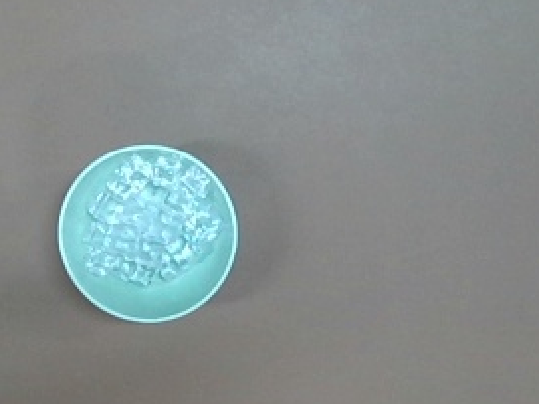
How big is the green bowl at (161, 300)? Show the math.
Real size ≈ 13.5 cm
Edge pixels: (148, 145), (148, 321)
Size in the image = 321 - 145 = 176 px
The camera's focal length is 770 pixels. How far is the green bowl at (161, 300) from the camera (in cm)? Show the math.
Depth = focal length * real size / size in the image = 770 * 13.5 / 176 = 59.1 cm
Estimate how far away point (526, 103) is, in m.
0.603
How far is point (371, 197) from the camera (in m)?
0.619
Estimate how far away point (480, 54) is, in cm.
59.5
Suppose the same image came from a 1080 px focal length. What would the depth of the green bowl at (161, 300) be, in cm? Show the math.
Depth = focal length * real size / size in the image = 1080 * 13.5 / 176 = 82.8 cm
